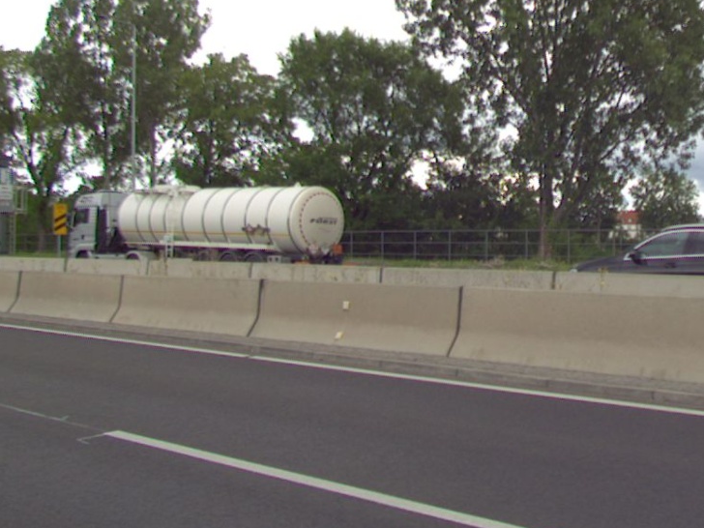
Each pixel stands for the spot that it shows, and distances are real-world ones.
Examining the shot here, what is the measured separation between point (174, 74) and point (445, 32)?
20674 mm

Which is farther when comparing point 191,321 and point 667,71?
point 667,71

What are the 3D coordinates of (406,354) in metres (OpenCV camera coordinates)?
(0.60, 0.93, 10.30)

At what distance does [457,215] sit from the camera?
151 feet

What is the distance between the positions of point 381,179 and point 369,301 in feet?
115

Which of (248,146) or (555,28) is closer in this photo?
(555,28)

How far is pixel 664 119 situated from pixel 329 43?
18.8 m

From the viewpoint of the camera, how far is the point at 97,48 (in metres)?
61.4

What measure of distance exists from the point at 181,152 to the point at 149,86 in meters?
4.48

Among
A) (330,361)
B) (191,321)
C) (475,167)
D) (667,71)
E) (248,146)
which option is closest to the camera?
(330,361)

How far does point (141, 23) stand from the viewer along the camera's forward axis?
181 feet

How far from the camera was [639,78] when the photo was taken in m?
34.5

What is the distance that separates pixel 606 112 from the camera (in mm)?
35640

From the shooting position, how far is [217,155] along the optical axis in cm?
5363

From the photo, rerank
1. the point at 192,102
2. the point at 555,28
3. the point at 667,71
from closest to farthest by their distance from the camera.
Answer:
the point at 667,71
the point at 555,28
the point at 192,102

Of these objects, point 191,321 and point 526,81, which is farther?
point 526,81

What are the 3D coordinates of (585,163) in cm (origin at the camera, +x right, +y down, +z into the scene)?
(967, -403, 3890)

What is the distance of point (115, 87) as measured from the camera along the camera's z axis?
57.3 m

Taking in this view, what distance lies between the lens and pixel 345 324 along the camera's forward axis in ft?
37.9

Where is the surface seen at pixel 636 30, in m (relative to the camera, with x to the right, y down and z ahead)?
(9.91, -7.91, 32.34)

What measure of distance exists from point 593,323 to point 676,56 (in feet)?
91.7

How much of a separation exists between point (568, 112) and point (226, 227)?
47.5ft

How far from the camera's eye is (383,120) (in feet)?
161
